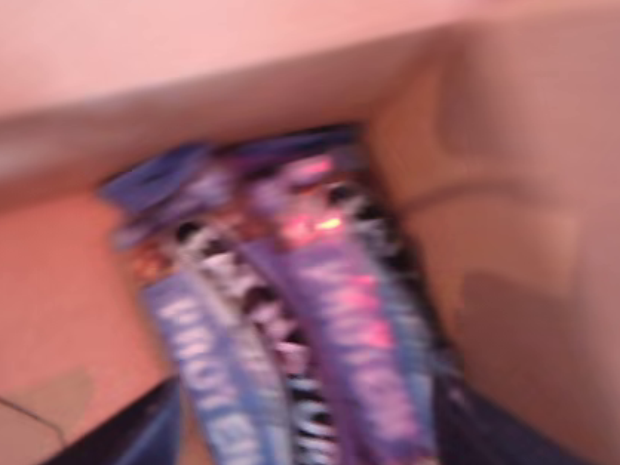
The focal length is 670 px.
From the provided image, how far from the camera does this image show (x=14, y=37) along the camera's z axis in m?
0.096

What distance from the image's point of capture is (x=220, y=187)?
0.548 feet

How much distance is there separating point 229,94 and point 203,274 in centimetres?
5.6

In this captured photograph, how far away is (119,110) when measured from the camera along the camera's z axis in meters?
0.112

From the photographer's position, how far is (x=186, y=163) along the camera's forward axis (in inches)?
6.43

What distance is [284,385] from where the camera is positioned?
0.540 feet

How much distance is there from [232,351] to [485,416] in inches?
2.85

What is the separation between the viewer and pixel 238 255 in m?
0.165

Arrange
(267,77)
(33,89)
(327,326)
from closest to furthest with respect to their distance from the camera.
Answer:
(33,89), (267,77), (327,326)

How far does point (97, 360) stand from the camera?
17.8 centimetres

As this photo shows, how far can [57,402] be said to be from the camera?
0.174m

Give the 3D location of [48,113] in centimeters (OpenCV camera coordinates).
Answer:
(-4.0, -1.8, 10.3)

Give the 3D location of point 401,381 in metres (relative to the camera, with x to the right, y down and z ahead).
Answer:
(0.023, 0.037, 0.168)

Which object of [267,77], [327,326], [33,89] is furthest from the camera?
[327,326]

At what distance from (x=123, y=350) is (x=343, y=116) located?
3.40 inches

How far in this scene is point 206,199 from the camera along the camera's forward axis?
0.166 metres

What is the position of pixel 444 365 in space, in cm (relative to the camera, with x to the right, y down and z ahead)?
(3.5, 3.5, 17.6)

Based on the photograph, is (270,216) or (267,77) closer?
(267,77)

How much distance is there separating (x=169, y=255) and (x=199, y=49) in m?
0.073

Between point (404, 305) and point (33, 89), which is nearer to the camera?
point (33, 89)

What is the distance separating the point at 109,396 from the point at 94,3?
0.372 feet

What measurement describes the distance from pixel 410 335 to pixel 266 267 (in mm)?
41

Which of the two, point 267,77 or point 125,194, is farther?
point 125,194
